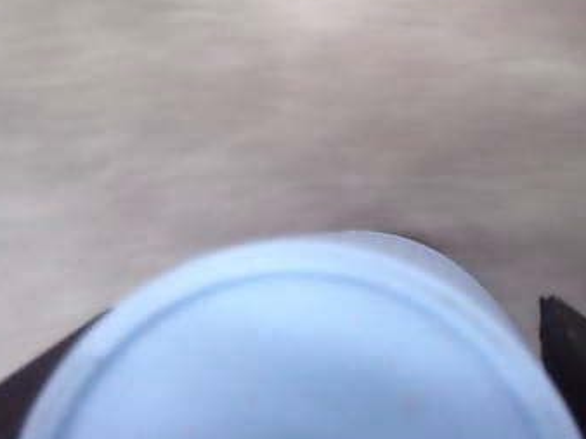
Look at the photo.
* **the point at [278, 280] camera distance:** 3.4 inches
* **viewer distance to the point at [564, 9]:** 7.1 inches
* **depth at the point at [253, 436]:** 3.3 inches
* **estimated 3D distance, the point at [278, 280] to the point at [564, 9]:** 5.1 inches
* **the point at [214, 89] distance from viewpoint:** 8.0 inches
* **nearer to lens (the point at [201, 302] / the point at [174, 4]):** the point at [201, 302]
* **lens-to-point at [247, 137] distance:** 7.8 inches
* **the point at [201, 302] to the point at [214, 89] straight line:** 4.9 inches
